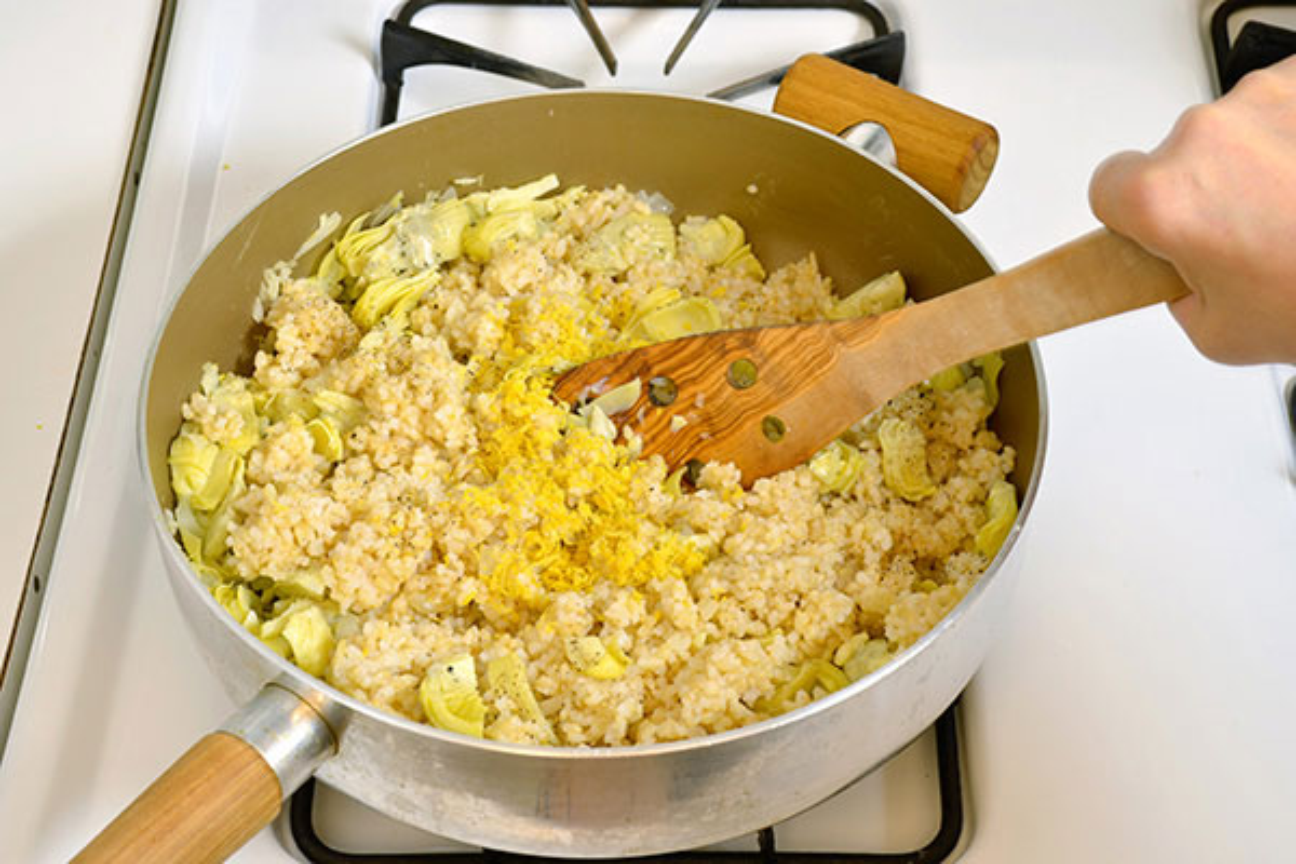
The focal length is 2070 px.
**How far should the jaws open to grab the wooden side handle at (906,122)? [mm]**
25 mm

**Can you estimate how wide the spatula handle at (1037,301) actually is? [mm]**
21 mm

**The wooden side handle at (906,122), length end to end?
(A) 76 mm
(B) 19 mm
(C) 38 mm
(D) 153 mm**
A

**Which is nearer to us in this shot, the wooden side handle at (906,122) or the spatula handle at (1037,301)?
(A) the wooden side handle
(B) the spatula handle**
B

